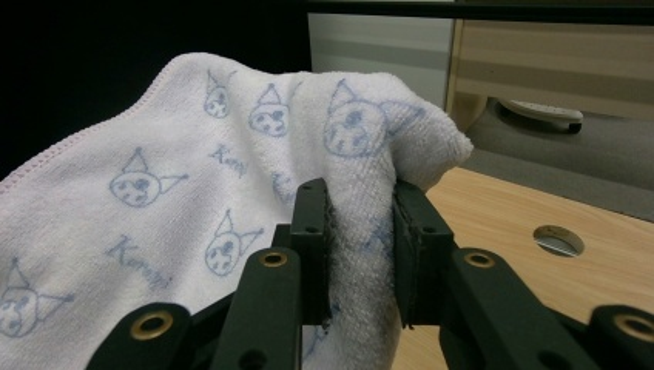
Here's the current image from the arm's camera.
farther one between the spot at [210, 117] and the spot at [613, 137]: spot at [613, 137]
the spot at [175, 227]-to-spot at [455, 77] depth gap (m): 1.236
the spot at [198, 60] distance from lens (m): 0.176
the spot at [53, 211] distance from viewpoint (m): 0.122
the spot at [338, 156] depth value (m): 0.092
